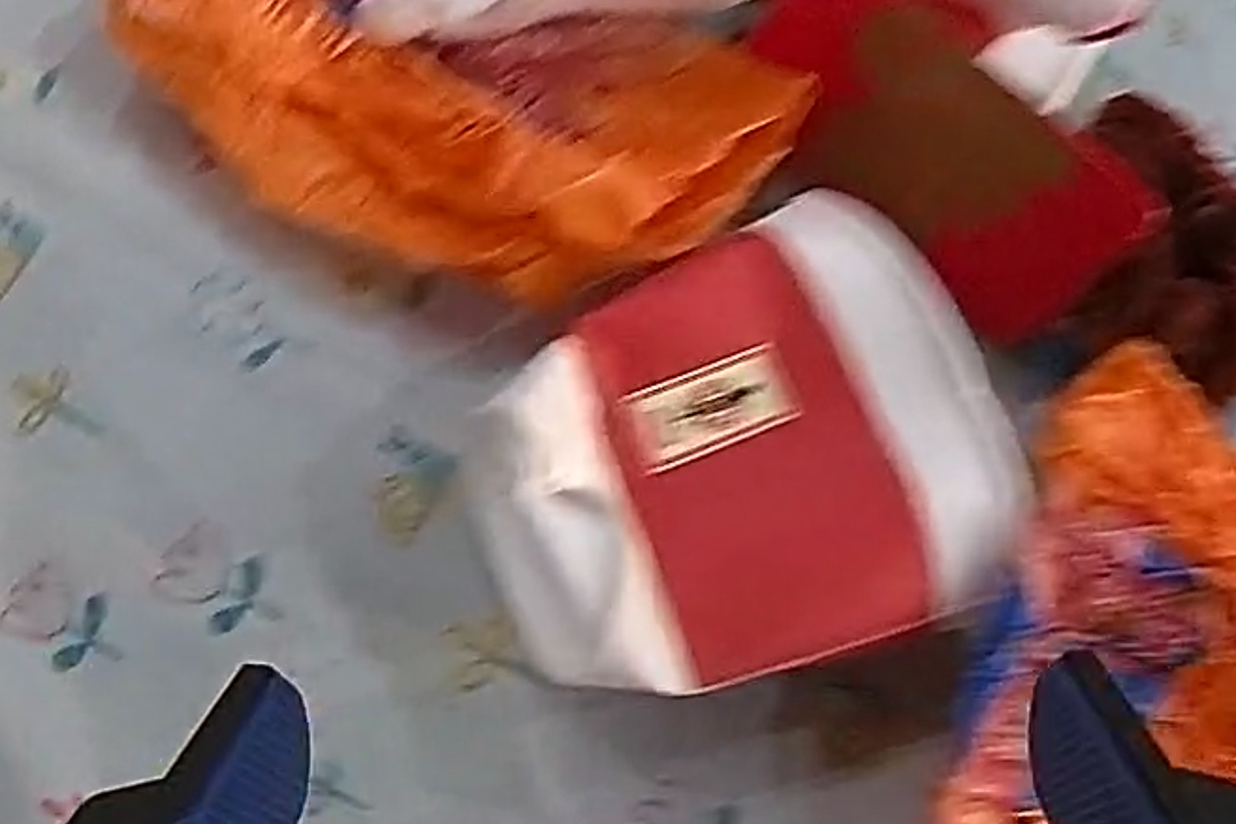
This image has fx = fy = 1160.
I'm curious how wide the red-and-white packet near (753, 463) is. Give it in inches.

3.9 in.

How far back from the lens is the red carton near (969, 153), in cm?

24.1 cm.

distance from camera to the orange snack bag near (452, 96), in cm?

23.6 cm.

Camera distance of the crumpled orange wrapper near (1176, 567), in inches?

8.0 in.

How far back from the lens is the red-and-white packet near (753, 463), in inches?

8.1 in.

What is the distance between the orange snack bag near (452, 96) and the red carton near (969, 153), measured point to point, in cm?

11.1 cm.

